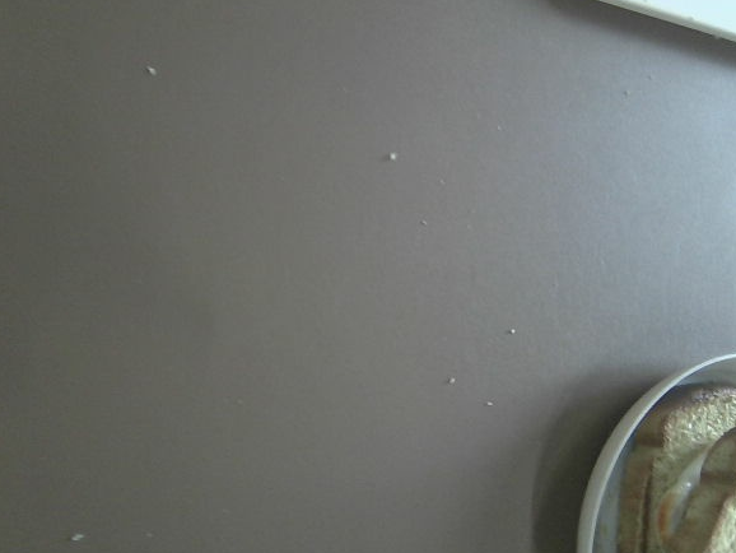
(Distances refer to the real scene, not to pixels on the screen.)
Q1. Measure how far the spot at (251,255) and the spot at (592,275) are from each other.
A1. Around 0.184m

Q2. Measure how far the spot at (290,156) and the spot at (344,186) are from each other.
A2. Around 0.028m

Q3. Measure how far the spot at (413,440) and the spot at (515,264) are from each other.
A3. Around 0.102m

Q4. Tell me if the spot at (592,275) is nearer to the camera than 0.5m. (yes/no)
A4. Yes

